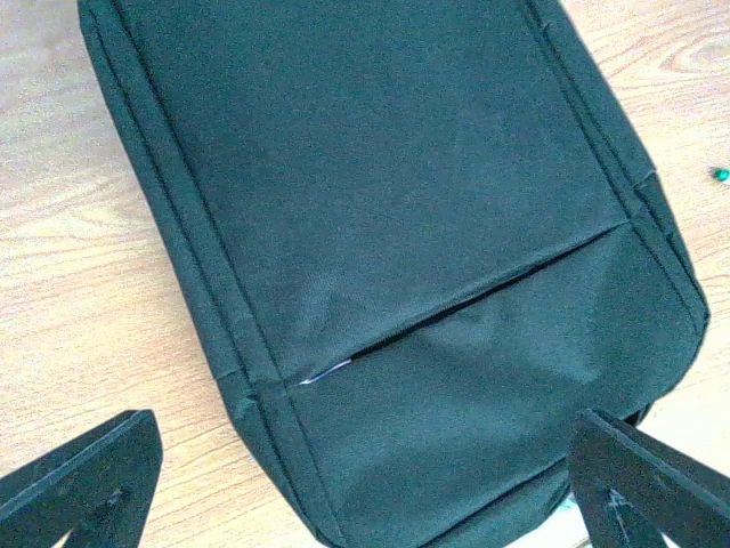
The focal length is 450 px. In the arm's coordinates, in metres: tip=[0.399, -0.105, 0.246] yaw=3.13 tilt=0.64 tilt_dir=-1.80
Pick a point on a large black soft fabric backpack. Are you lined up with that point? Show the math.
Large black soft fabric backpack: pixel (388, 228)
Where the gripper would land if lowered straight down: (317, 389)
Offset right in the image ≈ 0.038 m
Offset up in the image ≈ 0.092 m
Image right, in the arm's axes = (cos(yaw), sin(yaw)) = (cos(3.13), sin(3.13)) = (-1.000, 0.012)
Image up, in the arm's axes = (-sin(yaw), cos(yaw)) = (-0.012, -1.000)
Move = offset right × image right + offset up × image up = 0.038 × (-1.000, 0.012) + 0.092 × (-0.012, -1.000) = (-0.039, -0.092) m
Goal = tip + move = (0.399, -0.105) + (-0.039, -0.092) = (0.360, -0.197) m
Distance to move = √((-0.039)² + (-0.092)²) = 0.100 m
Lined up (within 0.02 m)? 0.100 ≥ 0.02, so no
